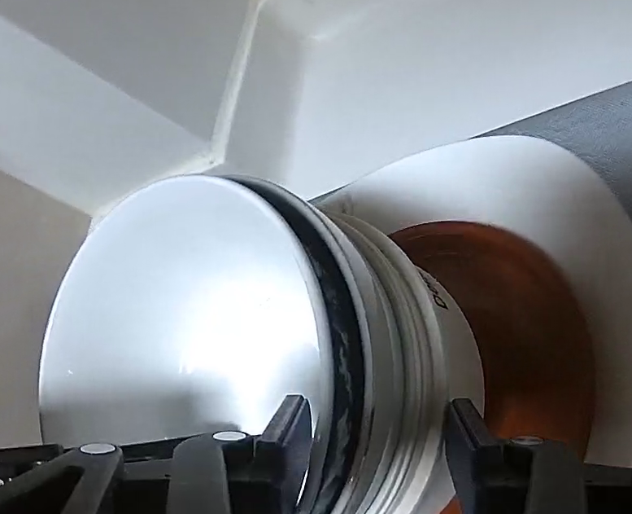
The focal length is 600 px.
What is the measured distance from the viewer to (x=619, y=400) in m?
0.18

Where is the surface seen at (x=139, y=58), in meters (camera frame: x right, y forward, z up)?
(-0.109, 0.346, 0.119)

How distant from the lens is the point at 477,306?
0.793 ft

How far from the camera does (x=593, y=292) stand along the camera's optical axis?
7.78 inches

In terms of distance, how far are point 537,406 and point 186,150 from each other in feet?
0.89

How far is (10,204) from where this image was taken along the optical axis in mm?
415

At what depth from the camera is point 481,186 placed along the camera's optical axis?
9.62 inches

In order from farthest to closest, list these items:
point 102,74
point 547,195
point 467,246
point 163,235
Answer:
point 102,74, point 467,246, point 547,195, point 163,235

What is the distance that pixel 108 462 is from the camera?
0.09 m

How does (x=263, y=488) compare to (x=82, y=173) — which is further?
(x=82, y=173)

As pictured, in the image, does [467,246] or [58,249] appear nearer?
[467,246]

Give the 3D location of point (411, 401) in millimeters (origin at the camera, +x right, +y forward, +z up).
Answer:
(22, 139, -34)

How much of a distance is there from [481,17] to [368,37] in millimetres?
91

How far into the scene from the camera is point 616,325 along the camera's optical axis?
186 millimetres

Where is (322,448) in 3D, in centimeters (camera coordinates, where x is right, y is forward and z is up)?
(0.1, 12.2, -3.9)

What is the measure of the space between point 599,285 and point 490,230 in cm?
5.6

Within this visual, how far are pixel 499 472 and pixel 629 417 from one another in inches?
4.16

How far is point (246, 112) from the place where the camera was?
1.294ft

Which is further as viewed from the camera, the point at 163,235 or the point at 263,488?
the point at 163,235

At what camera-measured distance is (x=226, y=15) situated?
40.6cm

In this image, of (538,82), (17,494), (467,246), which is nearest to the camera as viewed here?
(17,494)

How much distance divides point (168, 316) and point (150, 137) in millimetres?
219

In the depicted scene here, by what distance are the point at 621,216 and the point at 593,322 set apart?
38 millimetres
